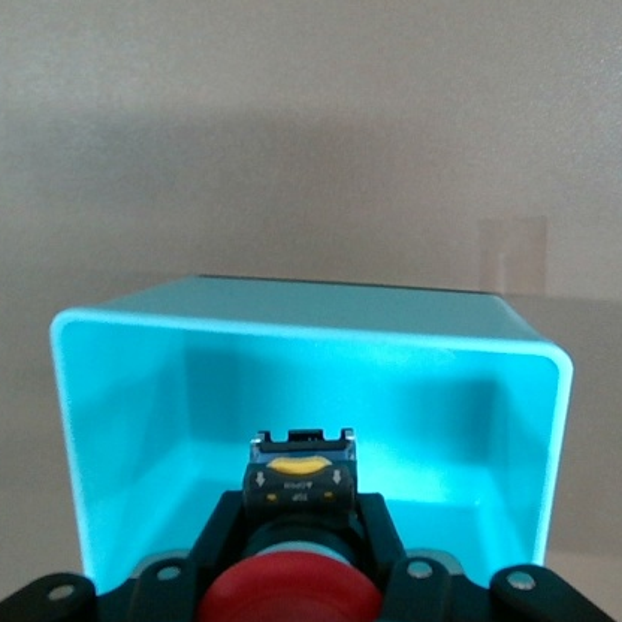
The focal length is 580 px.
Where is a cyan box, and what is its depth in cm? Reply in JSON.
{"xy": [450, 392], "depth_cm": 23.0}
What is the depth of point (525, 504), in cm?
17.7
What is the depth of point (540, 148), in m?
0.199
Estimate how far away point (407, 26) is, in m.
0.194
